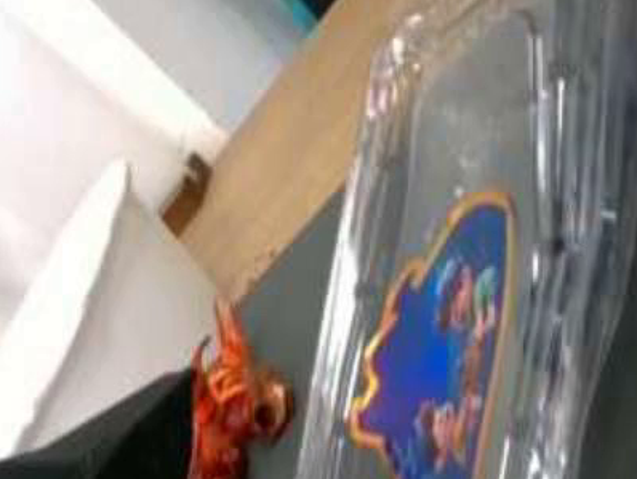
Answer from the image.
Okay, the surface at [74, 468] versus the surface at [210, 127]: which one's closer to the camera? the surface at [74, 468]
Okay, the surface at [8, 101] versus the surface at [170, 327]: which one's closer to the camera? the surface at [170, 327]
Okay, the surface at [82, 45] versus the surface at [239, 274]: which one's closer to the camera? the surface at [239, 274]
From this vantage point, how far off is the surface at [231, 228]? Roughly is fine. ~0.62m
